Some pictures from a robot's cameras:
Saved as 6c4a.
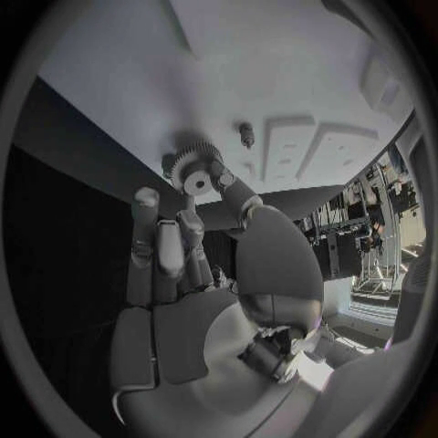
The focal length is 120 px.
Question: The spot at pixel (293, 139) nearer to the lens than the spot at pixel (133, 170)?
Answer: yes

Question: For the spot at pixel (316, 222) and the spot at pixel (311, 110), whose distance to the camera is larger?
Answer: spot at pixel (316, 222)

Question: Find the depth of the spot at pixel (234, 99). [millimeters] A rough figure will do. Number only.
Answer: 83

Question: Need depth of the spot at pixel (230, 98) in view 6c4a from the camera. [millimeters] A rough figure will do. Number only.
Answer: 83

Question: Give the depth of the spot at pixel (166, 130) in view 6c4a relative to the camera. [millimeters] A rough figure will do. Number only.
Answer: 109

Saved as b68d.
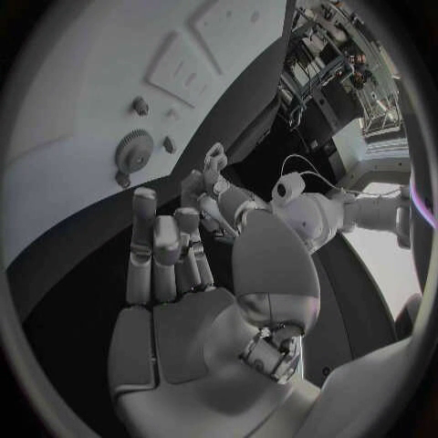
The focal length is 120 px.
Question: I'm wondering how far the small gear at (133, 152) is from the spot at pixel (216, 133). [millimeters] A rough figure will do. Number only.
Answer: 298

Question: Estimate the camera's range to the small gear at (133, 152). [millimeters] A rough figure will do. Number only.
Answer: 133

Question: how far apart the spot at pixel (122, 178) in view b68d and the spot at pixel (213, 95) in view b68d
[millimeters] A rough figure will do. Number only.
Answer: 194

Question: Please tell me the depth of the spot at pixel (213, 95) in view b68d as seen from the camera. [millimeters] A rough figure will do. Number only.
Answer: 185

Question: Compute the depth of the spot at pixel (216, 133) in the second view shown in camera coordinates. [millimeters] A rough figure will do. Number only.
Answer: 364

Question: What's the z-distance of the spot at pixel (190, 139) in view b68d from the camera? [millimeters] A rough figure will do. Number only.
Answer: 274

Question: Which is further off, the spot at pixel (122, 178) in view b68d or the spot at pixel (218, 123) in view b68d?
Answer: spot at pixel (218, 123) in view b68d

